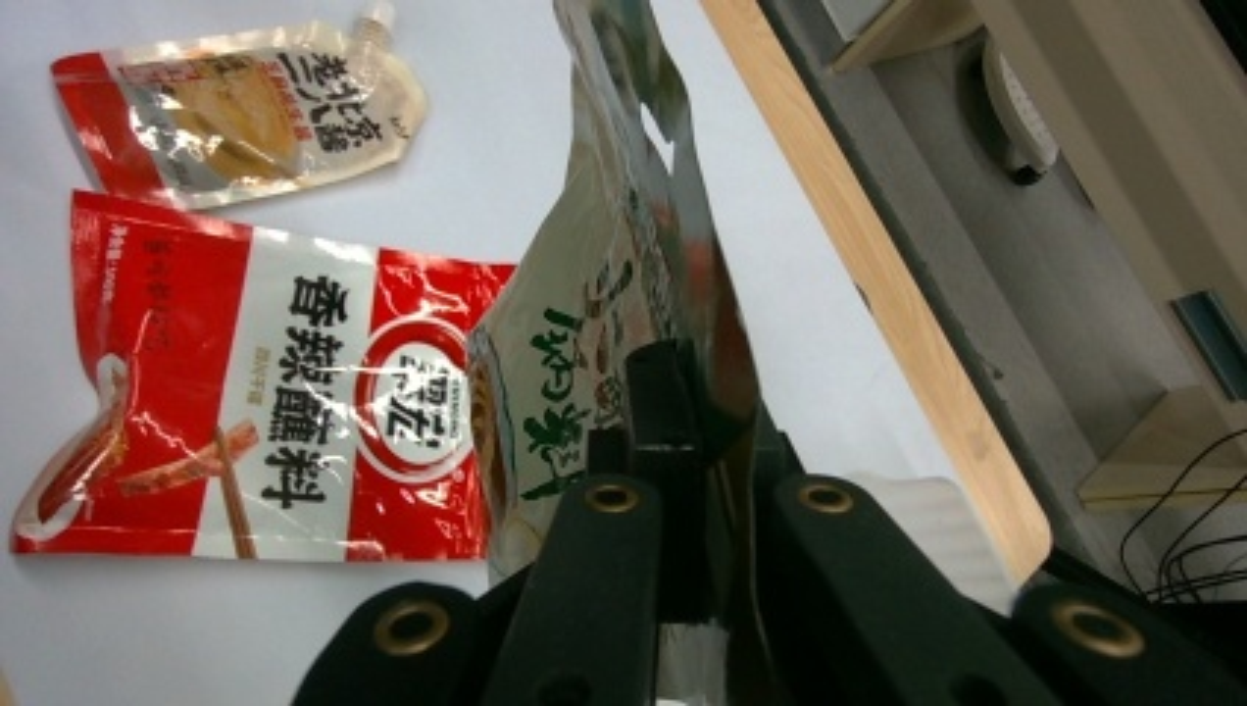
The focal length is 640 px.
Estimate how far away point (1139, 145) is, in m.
1.116
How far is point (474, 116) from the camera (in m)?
0.382
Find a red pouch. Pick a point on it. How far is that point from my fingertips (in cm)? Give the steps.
Where the fingertips would meet: at (673, 389), depth ≈ 11.2 cm
Red pouch: at (274, 445), depth ≈ 27.9 cm
Ahead = object depth - fingertip depth = 27.9 - 11.2 = 16.7 cm
Right of the fingertips ≈ -16.1 cm
Down from the fingertips ≈ 3.4 cm
Total distance = √(ahead² + right² + down²) = √(16.7² + (-16.1)² + 3.4²) = 23.4 cm
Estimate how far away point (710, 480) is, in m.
0.081
